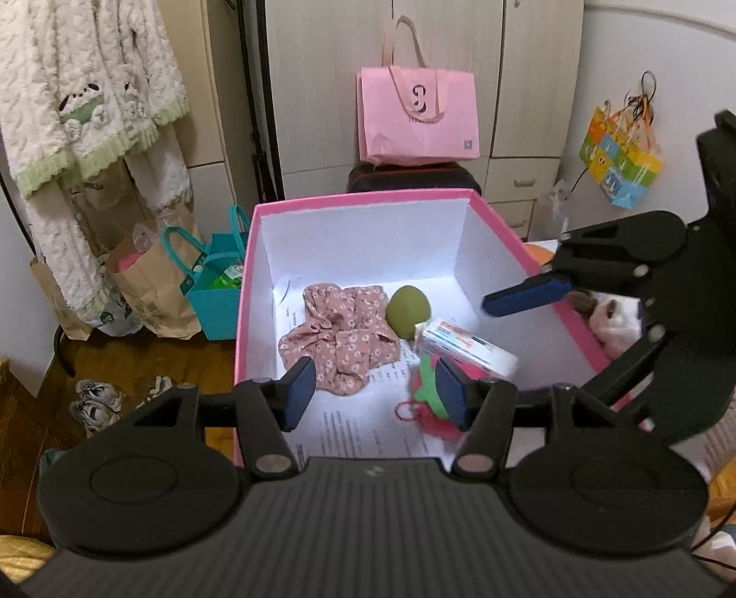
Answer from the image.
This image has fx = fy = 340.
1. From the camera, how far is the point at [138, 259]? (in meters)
About 0.745 meters
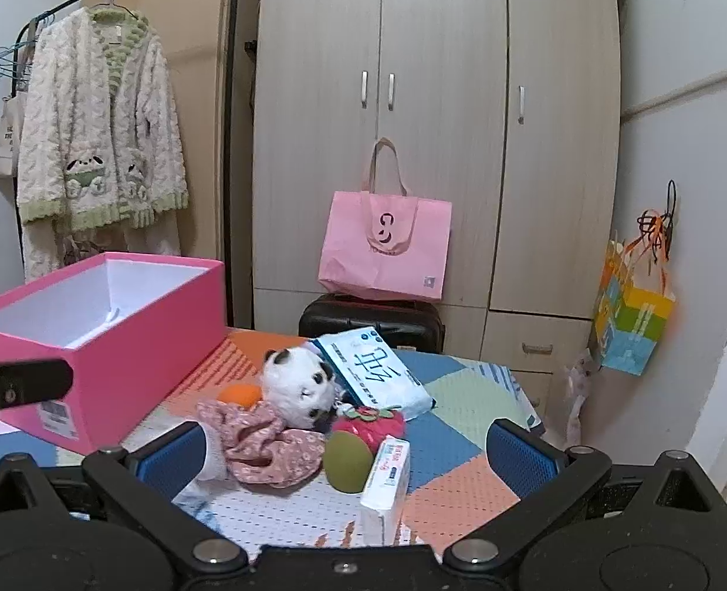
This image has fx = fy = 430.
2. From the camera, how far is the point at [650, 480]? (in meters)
About 0.065 meters
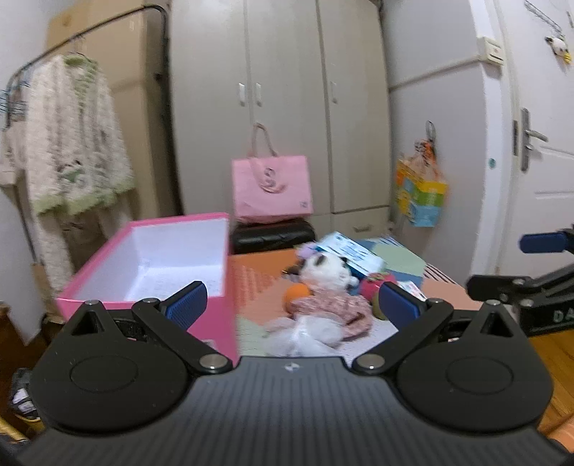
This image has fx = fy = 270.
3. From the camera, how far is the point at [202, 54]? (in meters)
About 0.971 meters
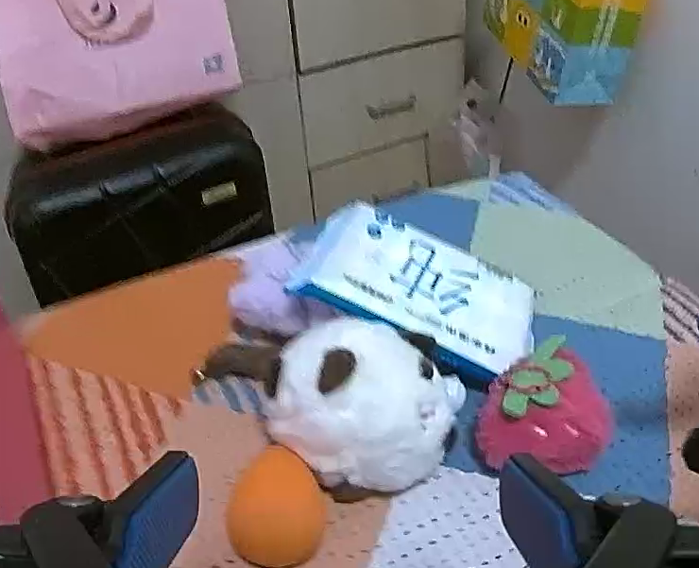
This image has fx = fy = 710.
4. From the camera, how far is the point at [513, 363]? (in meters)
About 0.318 meters
